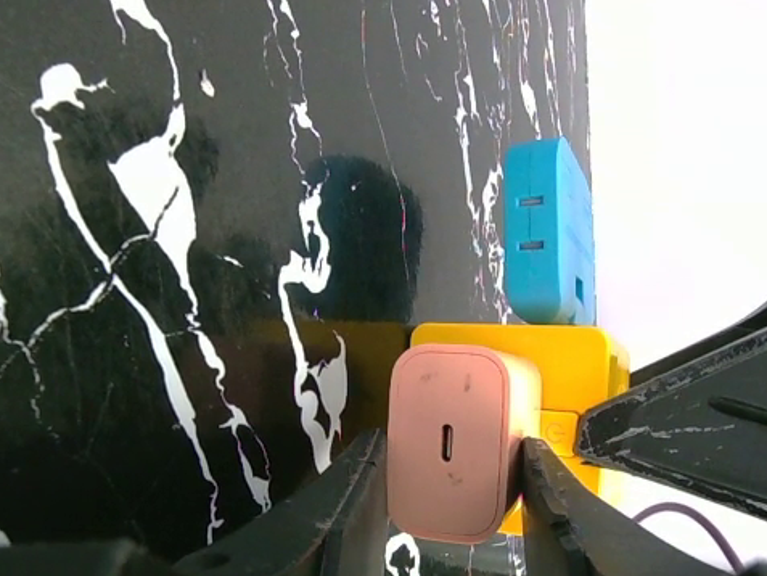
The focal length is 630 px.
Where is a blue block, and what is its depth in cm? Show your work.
Location: (550, 242)
Edges: (550, 140), (550, 324)
Size in pixels = 324 - 140 = 184 px
Real size: about 5.3 cm
Depth = focal length * real size / size in pixels = 630 * 5.3 / 184 = 18.1 cm
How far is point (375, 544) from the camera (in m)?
0.117
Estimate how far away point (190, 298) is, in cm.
10.5
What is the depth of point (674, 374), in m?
0.158
